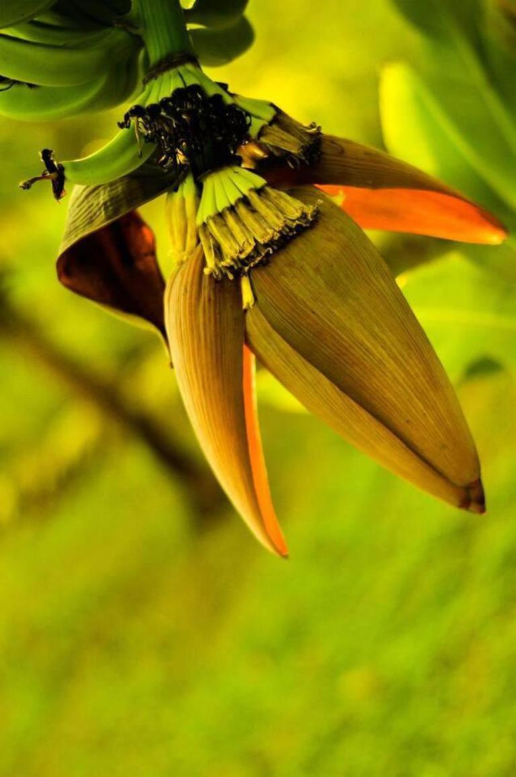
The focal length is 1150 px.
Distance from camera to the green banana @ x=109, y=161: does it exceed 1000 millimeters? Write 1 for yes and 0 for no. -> 0
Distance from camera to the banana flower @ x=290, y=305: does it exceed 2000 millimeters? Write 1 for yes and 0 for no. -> 0
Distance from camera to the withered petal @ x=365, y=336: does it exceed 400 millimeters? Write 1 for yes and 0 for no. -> 1
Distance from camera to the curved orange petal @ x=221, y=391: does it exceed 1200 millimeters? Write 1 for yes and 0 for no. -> 0
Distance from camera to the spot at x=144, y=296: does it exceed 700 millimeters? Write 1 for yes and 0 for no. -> 1
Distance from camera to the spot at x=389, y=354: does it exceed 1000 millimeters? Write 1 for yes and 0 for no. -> 0
